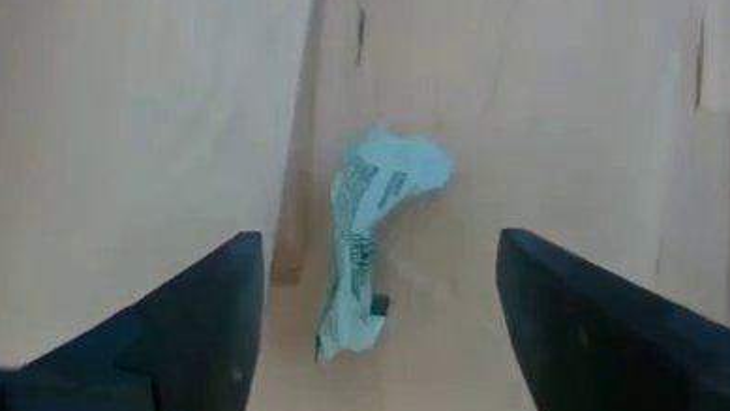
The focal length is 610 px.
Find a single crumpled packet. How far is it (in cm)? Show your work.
Location: (366, 243)
Opposite edges: (315, 353), (408, 137)
Span in pixels = √((408 − 315)² + (353 − 137)²) = 235 px
True span ≈ 5.4 cm
Depth = focal length × true span / span in pixels = 610 × 5.4 / 235 = 14.0 cm
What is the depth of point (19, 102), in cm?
15.2
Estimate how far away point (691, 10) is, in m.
0.141
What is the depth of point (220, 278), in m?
0.084
